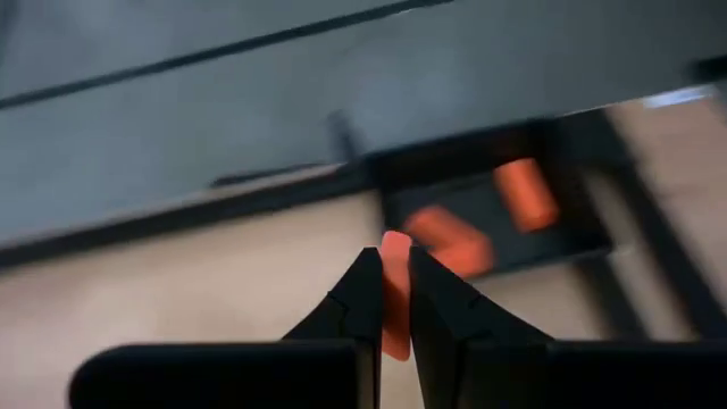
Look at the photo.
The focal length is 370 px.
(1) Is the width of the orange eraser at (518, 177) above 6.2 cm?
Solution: No
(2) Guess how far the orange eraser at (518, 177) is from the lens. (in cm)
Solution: 29.8 cm
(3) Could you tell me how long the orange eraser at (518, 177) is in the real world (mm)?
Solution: 59 mm
